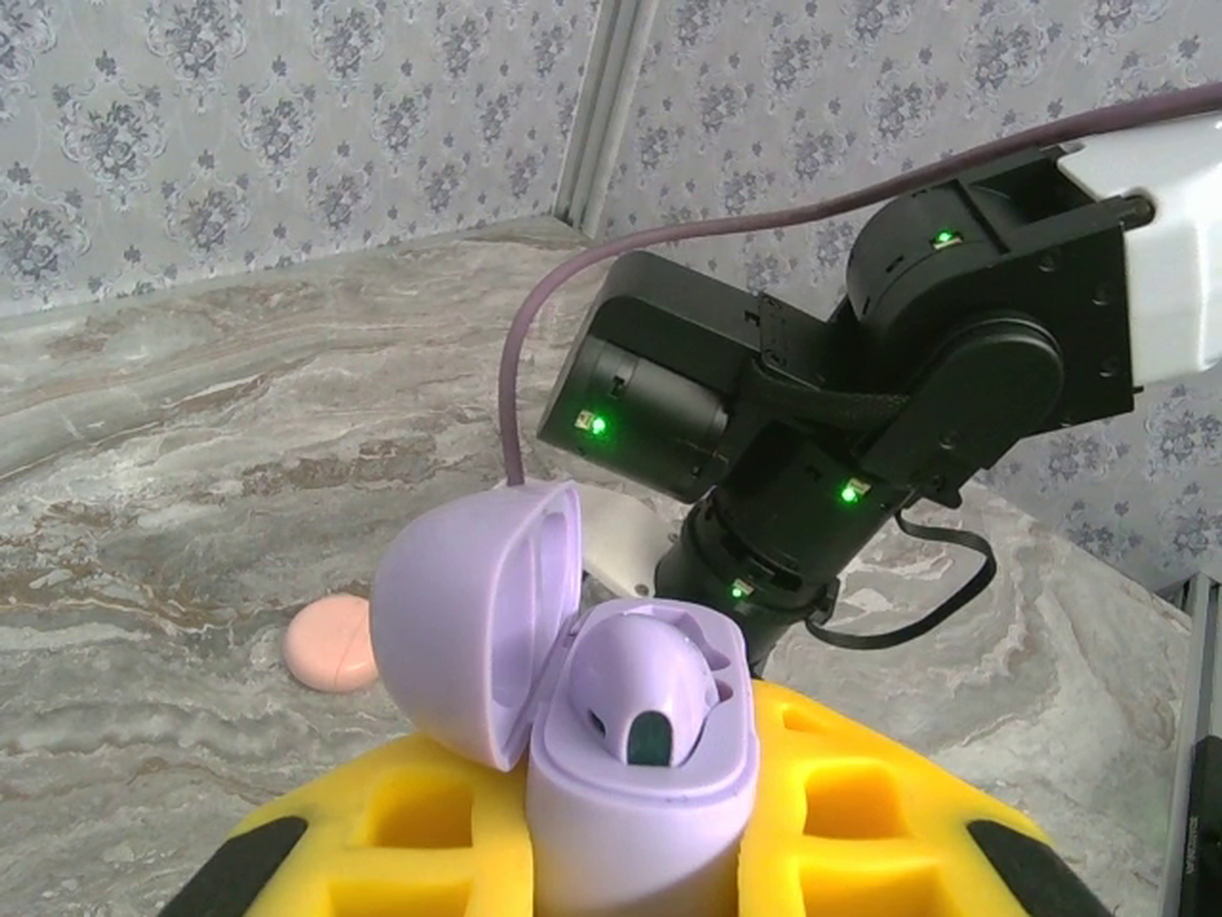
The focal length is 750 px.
If someone at the camera is told to take the rightmost of the two, which do they pick, the lilac earbud located at <642, 688> or the pink disc?
Options: the pink disc | the lilac earbud
Answer:
the lilac earbud
I want a half-size crop that excludes the pink disc. Which half do I discard, right or left?
Options: left | right
Answer:
left
